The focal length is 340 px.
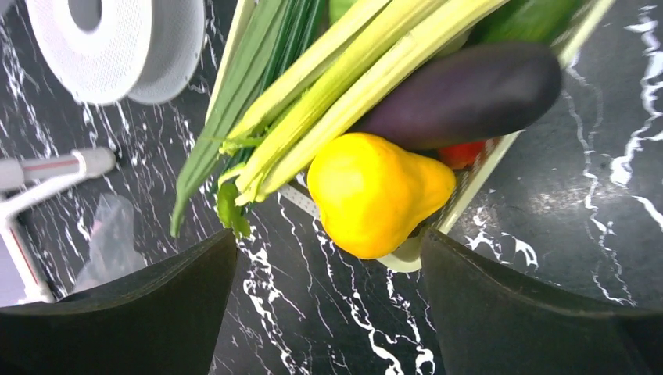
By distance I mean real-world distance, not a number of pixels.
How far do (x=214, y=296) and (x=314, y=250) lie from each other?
0.25 m

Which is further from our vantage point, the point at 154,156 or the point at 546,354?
the point at 154,156

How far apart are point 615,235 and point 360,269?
21.4 cm

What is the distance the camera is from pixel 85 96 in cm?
37.3

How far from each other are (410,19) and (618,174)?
0.19 m

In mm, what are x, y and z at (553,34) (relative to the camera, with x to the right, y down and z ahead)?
(131, -92, 198)

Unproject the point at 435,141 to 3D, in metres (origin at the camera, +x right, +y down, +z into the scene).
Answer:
(0.058, -0.028, 0.190)

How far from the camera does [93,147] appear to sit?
1.633ft

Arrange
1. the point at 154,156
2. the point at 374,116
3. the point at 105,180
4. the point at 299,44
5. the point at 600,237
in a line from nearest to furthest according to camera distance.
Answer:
1. the point at 374,116
2. the point at 299,44
3. the point at 600,237
4. the point at 154,156
5. the point at 105,180

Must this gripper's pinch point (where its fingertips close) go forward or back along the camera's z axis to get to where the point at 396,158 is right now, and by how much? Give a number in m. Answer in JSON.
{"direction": "forward", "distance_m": 0.037}

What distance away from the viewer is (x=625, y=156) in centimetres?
23.7

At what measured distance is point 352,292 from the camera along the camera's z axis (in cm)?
36.4

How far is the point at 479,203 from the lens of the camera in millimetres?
287

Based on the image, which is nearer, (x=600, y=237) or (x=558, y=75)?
(x=558, y=75)

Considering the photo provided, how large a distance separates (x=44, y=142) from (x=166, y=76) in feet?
1.06

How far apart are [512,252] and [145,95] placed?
0.44m

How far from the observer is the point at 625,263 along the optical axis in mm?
252

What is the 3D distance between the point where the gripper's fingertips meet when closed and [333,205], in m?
0.04

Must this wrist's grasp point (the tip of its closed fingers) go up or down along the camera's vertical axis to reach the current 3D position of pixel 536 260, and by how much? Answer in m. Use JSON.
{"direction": "down", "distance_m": 0.038}

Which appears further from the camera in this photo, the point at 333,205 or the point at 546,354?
the point at 333,205

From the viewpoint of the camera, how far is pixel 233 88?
0.25 m

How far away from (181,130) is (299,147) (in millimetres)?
260

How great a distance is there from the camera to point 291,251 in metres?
0.39

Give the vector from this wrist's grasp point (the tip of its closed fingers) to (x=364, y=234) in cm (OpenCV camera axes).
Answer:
(2.0, 0.5, 3.7)

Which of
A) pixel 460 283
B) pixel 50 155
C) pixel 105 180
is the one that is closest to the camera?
pixel 460 283

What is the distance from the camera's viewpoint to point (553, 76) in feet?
0.50

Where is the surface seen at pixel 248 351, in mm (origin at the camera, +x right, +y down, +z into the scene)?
(-114, 220, 460)
